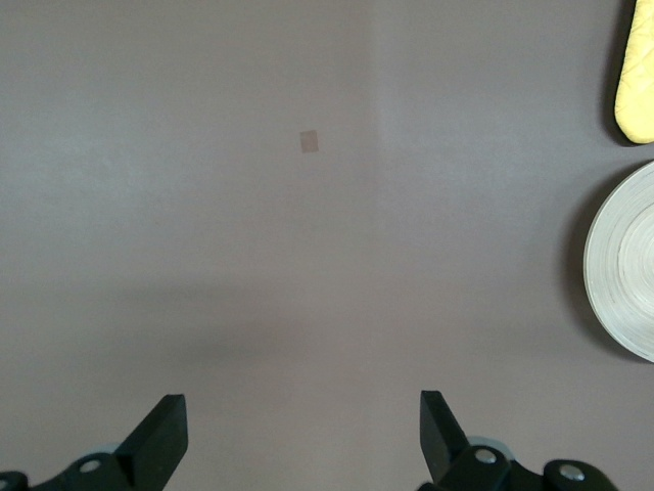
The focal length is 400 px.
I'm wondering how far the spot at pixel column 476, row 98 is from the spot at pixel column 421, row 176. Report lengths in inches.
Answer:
about 5in
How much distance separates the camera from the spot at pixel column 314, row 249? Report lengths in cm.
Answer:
about 57cm
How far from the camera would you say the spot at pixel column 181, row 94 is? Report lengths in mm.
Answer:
about 559mm
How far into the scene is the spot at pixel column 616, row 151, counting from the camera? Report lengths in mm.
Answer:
about 552mm
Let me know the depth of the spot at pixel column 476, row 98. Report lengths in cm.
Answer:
about 55cm
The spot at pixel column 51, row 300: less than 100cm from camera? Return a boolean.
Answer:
true
